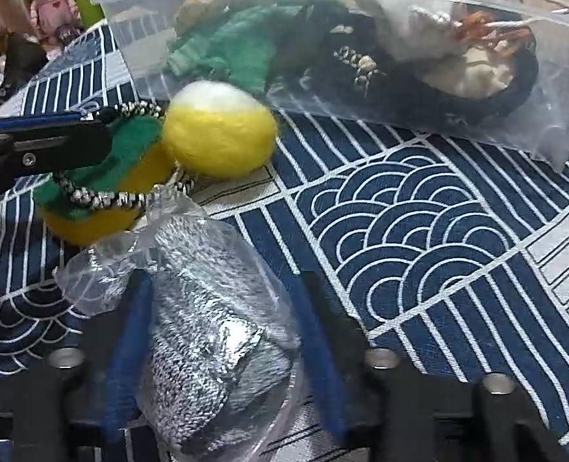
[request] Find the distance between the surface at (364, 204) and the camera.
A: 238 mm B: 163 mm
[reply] B: 163 mm
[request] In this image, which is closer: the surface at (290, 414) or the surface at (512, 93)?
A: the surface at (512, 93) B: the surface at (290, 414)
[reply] B: the surface at (290, 414)
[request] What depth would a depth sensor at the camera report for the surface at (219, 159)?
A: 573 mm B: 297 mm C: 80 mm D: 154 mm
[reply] D: 154 mm
